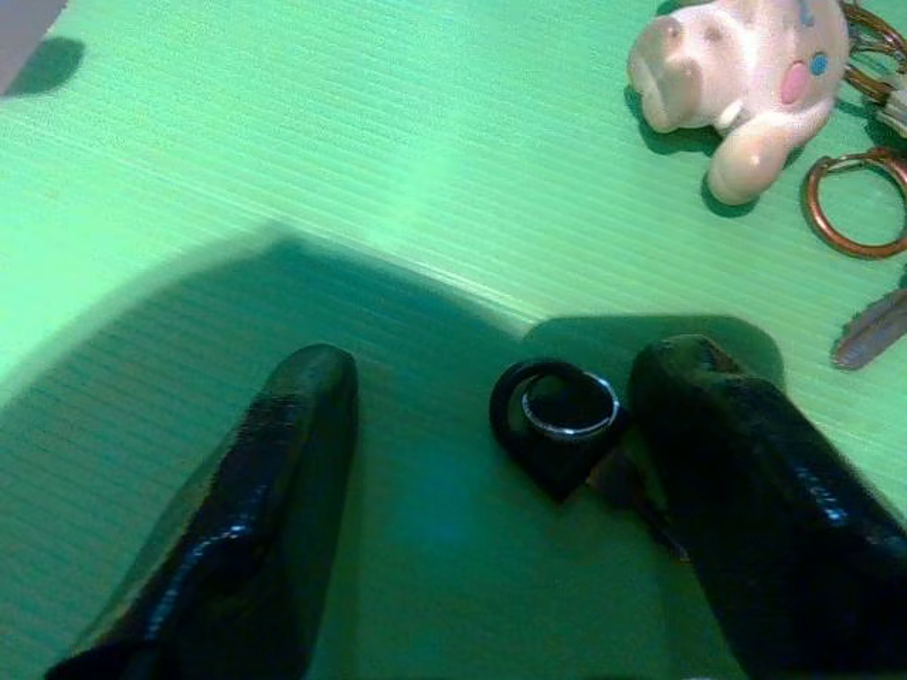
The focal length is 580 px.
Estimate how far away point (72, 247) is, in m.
0.116
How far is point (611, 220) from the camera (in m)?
0.114
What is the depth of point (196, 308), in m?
0.112
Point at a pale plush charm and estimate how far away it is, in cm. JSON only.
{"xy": [739, 78], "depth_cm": 10.0}
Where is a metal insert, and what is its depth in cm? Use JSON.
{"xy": [557, 408], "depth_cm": 10.1}
